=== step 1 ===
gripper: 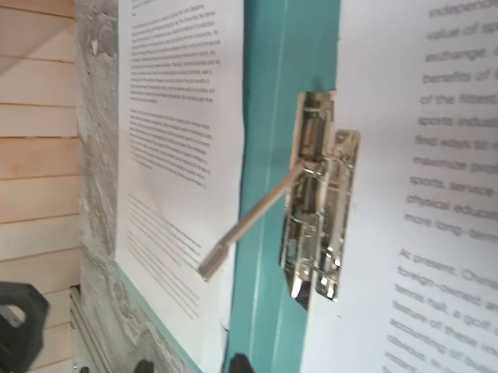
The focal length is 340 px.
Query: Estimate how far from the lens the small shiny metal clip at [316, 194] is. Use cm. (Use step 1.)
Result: Roughly 16.2 cm.
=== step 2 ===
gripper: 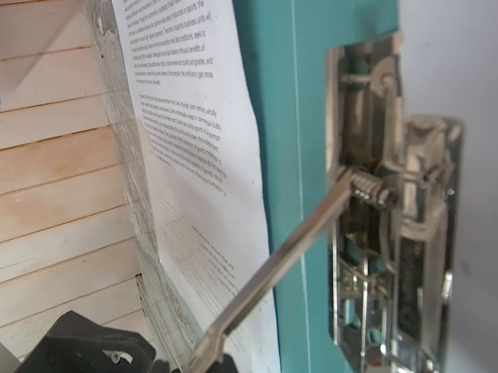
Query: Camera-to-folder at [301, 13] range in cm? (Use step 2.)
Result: Roughly 10.0 cm.
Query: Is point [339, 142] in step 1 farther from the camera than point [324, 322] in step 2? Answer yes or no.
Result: Yes.
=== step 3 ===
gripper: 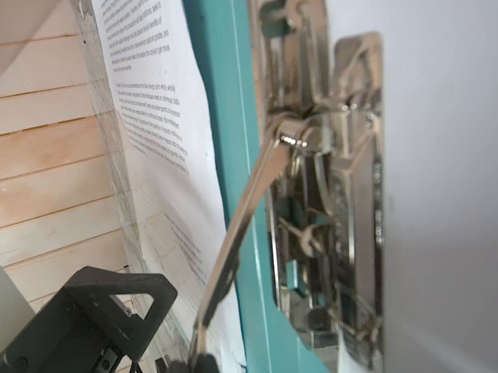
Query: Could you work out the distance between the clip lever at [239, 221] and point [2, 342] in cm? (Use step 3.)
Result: Roughly 18.8 cm.
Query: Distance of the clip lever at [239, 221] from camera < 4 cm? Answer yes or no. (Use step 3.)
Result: No.
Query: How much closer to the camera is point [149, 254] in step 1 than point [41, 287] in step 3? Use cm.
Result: 24.0 cm.
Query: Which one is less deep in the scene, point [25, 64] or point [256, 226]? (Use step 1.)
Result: Point [256, 226].
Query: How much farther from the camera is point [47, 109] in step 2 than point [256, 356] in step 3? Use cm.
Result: 33.4 cm.
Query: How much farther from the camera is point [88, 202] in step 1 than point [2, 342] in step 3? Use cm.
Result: 30.0 cm.
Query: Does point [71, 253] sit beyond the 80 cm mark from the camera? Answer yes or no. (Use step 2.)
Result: No.
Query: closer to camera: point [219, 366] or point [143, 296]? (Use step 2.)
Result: Point [219, 366].
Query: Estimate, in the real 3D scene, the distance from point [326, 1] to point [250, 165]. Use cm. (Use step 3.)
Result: Roughly 5.5 cm.
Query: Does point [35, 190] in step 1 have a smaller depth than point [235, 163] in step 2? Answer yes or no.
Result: No.
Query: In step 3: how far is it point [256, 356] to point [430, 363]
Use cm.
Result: Roughly 9.5 cm.
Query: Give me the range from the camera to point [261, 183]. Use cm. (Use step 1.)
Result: Roughly 19.6 cm.
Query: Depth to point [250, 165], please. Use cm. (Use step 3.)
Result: Roughly 11.3 cm.
